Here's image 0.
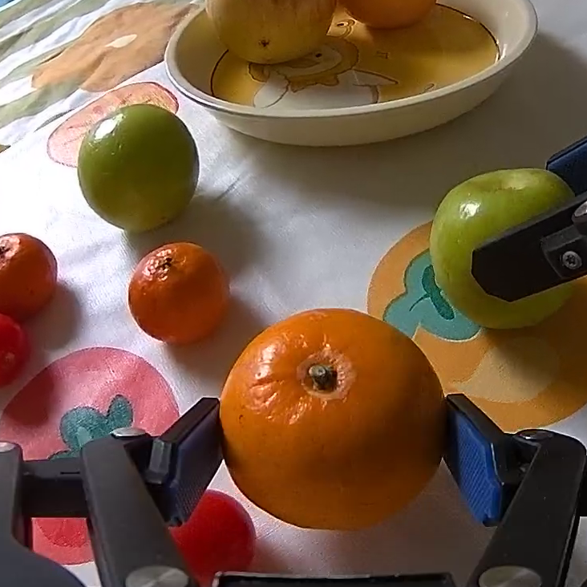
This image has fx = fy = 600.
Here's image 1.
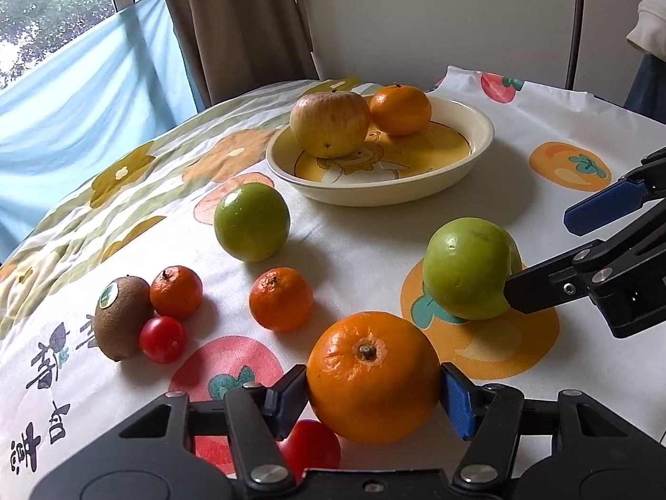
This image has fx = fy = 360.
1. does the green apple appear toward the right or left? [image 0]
left
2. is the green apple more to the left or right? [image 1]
right
